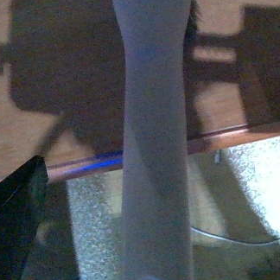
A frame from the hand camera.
### What is the fingertip distance to the handle near (147,54)? Measure in inches. Roughly is fine. Leave out the unit.
2

